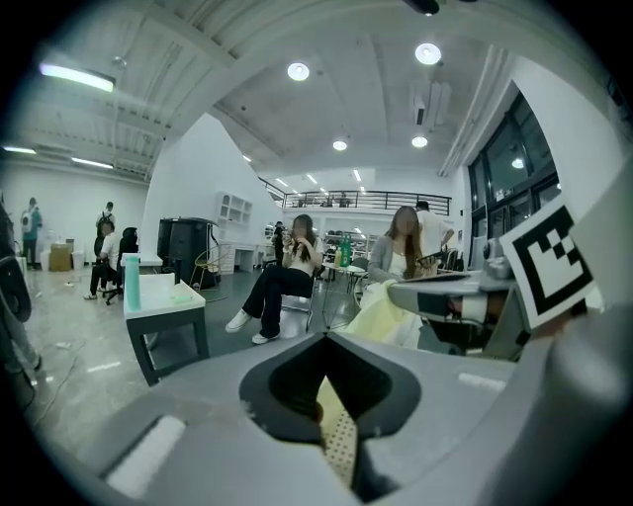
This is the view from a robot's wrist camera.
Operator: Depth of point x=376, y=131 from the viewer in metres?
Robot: 4.02 meters
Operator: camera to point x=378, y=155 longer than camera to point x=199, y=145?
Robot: yes
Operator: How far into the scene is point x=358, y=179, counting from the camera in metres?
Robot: 5.82 meters
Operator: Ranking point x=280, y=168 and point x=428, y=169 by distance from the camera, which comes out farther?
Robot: point x=280, y=168
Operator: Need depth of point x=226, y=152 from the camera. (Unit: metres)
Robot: 2.73 meters
